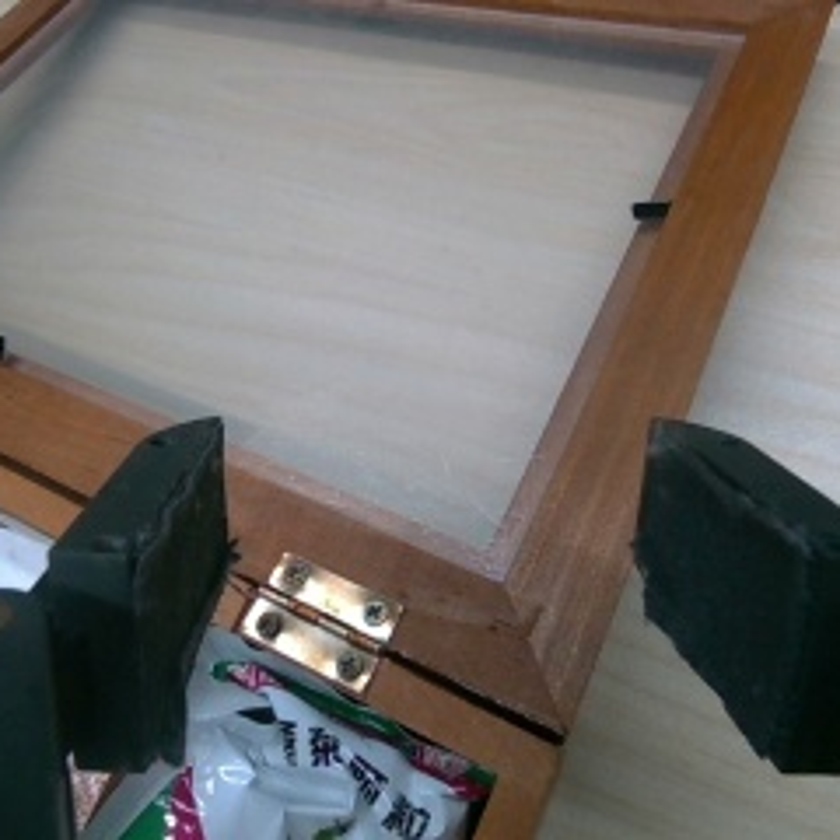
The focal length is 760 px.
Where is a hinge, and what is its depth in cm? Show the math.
Location: (320, 617)
Edges: (260, 591), (382, 652)
Apparent span = sqrt((382 - 260)^2 + (652 - 591)^2) = 136 px
Physical span: about 2.3 cm
Distance from the camera = focal length * physical span / apparent span = 760 * 2.3 / 136 = 12.9 cm
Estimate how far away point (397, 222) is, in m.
0.218
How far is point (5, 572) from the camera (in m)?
0.156
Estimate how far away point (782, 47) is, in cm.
18.3
